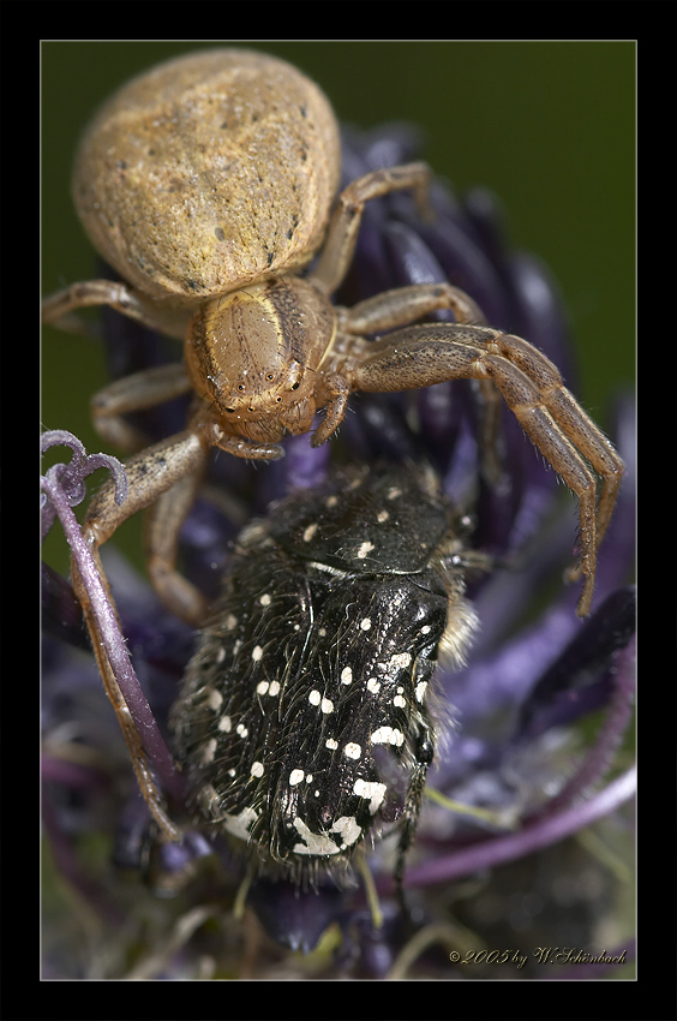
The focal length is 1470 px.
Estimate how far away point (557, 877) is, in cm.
3.5
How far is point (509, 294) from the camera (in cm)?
3.7
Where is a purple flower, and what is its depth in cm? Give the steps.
Position in the image: (493, 702)
Opposite edges: (253, 972), (493, 203)
Span in pixels = √((493 - 253)² + (972 - 203)²) = 806 px
Real span ≈ 1.9 cm
Depth = focal length × real span / span in pixels = 1470 × 1.9 / 806 = 3.5 cm
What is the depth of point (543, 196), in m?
0.048
